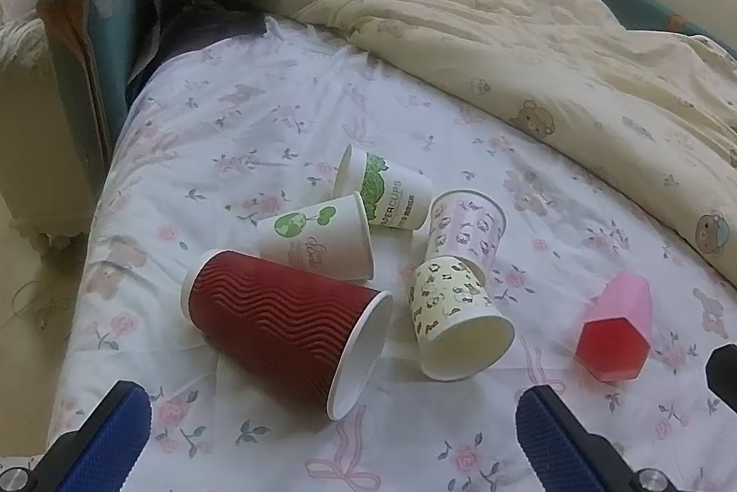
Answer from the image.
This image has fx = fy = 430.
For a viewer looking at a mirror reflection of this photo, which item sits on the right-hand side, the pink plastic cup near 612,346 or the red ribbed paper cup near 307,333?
the red ribbed paper cup

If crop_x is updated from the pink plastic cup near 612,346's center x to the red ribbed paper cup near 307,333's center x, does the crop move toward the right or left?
left

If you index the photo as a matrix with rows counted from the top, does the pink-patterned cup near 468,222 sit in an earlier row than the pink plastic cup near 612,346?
yes

